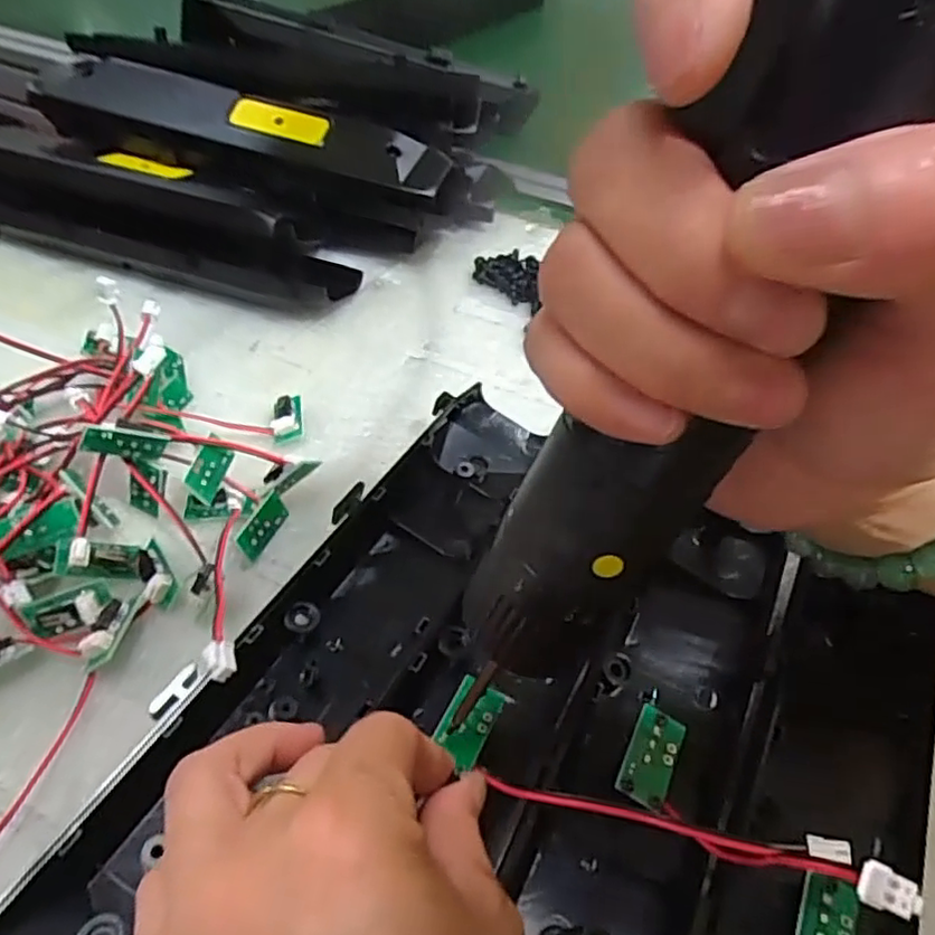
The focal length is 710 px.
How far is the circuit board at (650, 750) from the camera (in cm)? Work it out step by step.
Edges: (667, 715), (636, 803)
Real size ≈ 2.9 cm
Apparent size = sqrt((667 - 636)^2 + (803 - 715)^2) = 93 px
Distance from the camera = focal length * real size / apparent size = 710 * 2.9 / 93 = 22.1 cm
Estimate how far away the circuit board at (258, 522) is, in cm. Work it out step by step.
Edges: (281, 498), (242, 554)
Real size ≈ 2.8 cm
Apparent size = sqrt((281 - 242)^2 + (554 - 498)^2) = 68 px
Distance from the camera = focal length * real size / apparent size = 710 * 2.8 / 68 = 29.2 cm
